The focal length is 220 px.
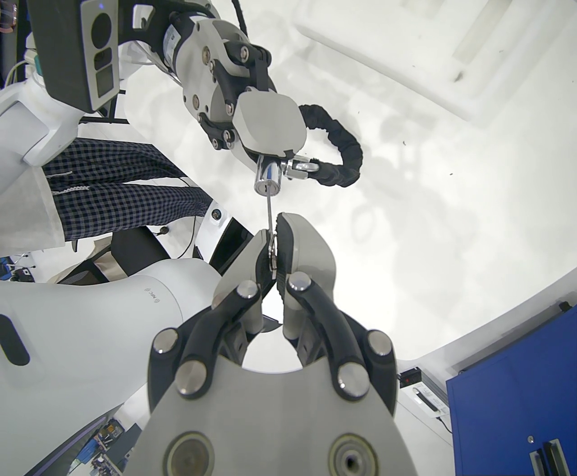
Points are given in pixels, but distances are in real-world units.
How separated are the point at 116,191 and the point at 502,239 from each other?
1063 mm

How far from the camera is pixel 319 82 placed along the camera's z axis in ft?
1.20

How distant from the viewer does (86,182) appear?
2.318 feet

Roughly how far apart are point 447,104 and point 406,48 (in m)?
0.09

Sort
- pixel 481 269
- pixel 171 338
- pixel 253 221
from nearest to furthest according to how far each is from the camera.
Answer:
1. pixel 171 338
2. pixel 481 269
3. pixel 253 221

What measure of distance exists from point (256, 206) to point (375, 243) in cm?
26.9

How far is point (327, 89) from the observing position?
14.28 inches

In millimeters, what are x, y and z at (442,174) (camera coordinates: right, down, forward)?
(253, -84, 326)

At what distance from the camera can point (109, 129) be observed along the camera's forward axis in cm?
162.1

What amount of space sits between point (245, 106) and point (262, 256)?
3.86 inches

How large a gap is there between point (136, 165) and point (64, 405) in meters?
0.87

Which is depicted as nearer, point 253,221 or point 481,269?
point 481,269

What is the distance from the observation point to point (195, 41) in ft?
0.51

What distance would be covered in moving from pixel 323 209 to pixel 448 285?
0.866 feet

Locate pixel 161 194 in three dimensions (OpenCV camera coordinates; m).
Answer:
(-0.515, -0.140, 0.906)

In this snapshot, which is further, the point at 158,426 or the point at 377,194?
the point at 377,194

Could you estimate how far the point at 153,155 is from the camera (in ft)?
3.00

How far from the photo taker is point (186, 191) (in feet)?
3.41

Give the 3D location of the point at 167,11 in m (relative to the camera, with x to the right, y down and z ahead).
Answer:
(-0.092, -0.175, 0.160)

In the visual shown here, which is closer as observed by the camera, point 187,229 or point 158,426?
point 158,426

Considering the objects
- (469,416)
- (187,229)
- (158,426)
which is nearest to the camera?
(158,426)

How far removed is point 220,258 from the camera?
95.1 centimetres

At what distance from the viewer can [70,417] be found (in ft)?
0.65
